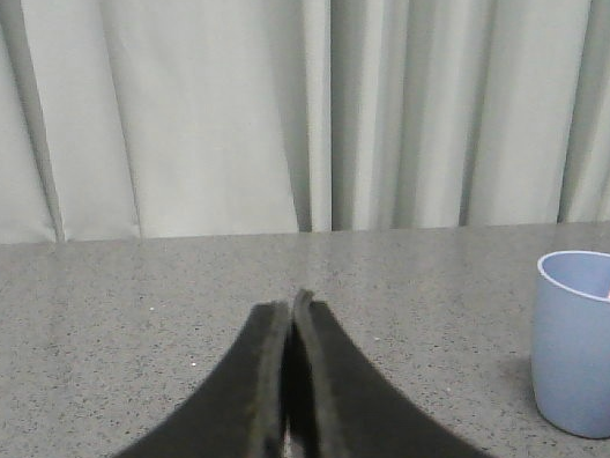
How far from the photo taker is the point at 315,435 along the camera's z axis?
0.078 meters

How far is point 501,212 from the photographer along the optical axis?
773 mm

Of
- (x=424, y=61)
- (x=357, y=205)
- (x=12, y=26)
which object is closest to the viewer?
(x=12, y=26)

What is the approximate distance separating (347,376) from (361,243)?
0.594 meters

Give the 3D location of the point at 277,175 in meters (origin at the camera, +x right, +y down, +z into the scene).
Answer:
(-0.033, -0.065, 0.681)

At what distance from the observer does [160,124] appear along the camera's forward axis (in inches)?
25.17

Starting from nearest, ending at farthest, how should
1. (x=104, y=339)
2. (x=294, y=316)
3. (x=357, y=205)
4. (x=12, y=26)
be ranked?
1. (x=294, y=316)
2. (x=104, y=339)
3. (x=12, y=26)
4. (x=357, y=205)

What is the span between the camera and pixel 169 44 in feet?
2.002

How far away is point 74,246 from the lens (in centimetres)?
65.0

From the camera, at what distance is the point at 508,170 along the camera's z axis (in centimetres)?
74.9

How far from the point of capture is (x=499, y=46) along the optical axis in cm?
70.5

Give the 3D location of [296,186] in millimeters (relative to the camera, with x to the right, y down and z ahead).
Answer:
(-11, -53, 702)

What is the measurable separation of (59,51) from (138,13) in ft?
0.302

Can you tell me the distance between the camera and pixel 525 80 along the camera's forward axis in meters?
0.702

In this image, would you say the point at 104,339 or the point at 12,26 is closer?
the point at 104,339

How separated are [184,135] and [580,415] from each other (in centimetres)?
47.4

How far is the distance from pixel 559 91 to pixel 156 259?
52.4 cm

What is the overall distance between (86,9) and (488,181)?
53.3cm

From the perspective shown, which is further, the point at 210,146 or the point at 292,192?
the point at 292,192

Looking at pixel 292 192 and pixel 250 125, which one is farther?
pixel 292 192

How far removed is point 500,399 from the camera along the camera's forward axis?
16.34 inches

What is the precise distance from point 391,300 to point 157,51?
36.4cm

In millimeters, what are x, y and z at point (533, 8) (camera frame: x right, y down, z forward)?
(269, -260, 672)
